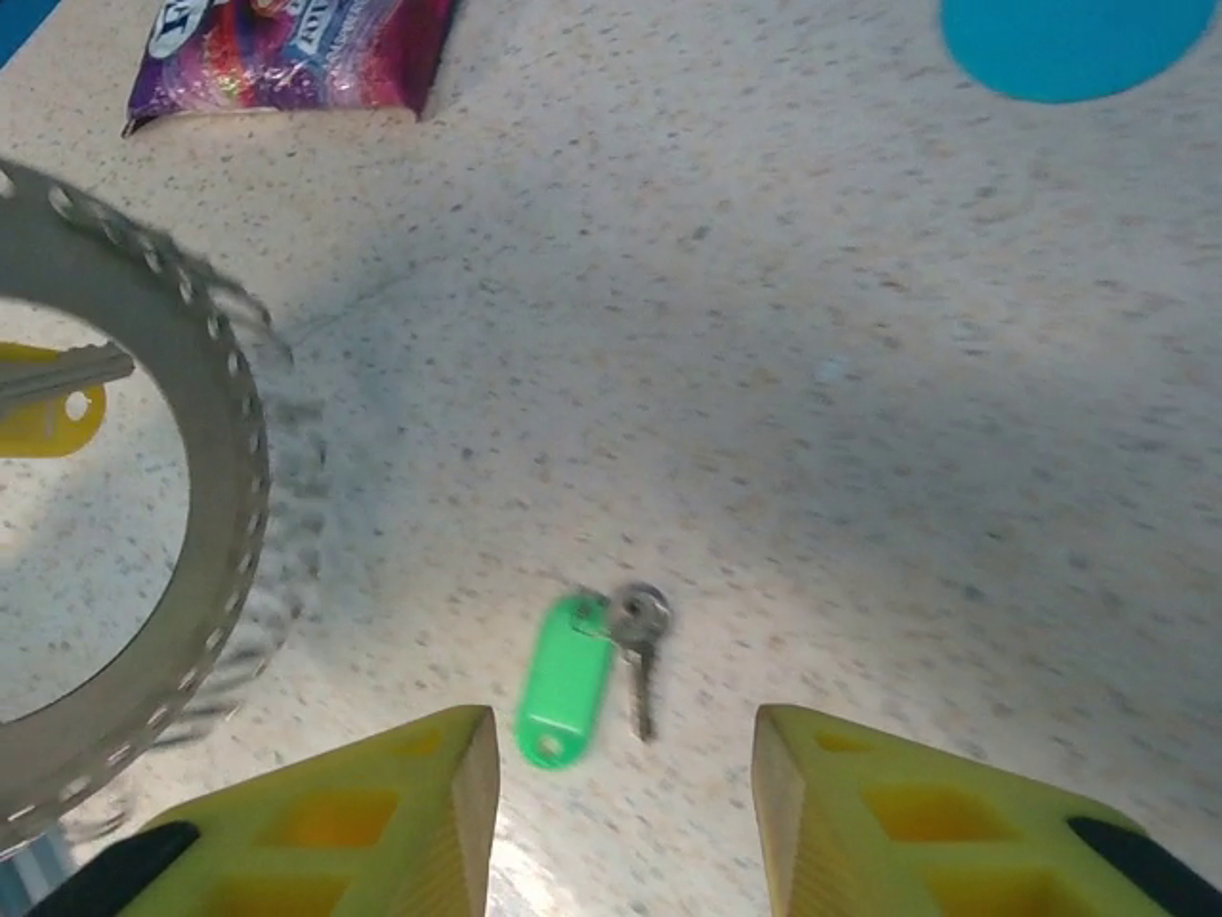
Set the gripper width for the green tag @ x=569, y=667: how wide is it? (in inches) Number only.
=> 1
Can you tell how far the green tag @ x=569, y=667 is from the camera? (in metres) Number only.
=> 0.21
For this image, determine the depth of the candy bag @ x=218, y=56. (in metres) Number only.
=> 0.31
